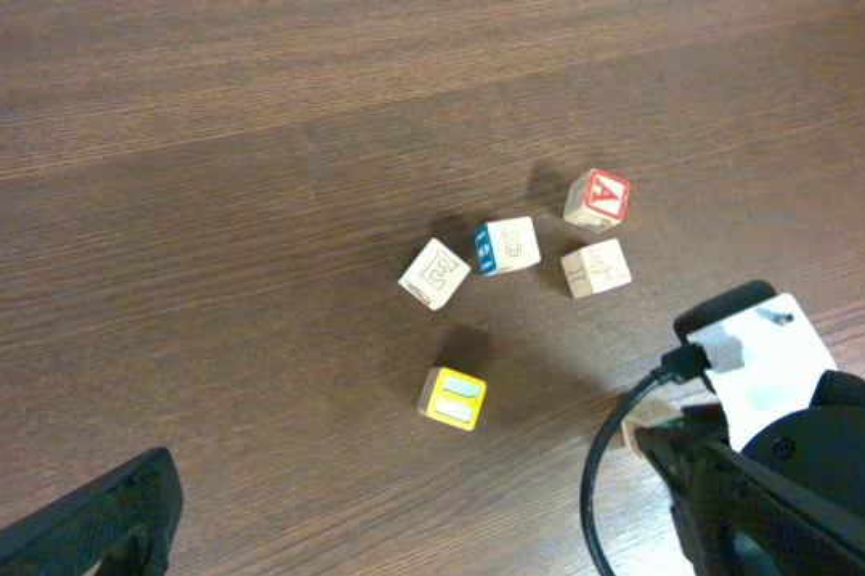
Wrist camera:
Ignoring sideways offset, the pale block at (434, 275) is ahead of the fingertips along the gripper's pointing direction by 217 millimetres.
For the fingers to line up with the yellow-faced cube at (453, 393), the hand should shift 9 millimetres right.
Projected onto the approach axis, the distance from the fingertips to the yellow-faced cube at (453, 393) comes to 178 millimetres.
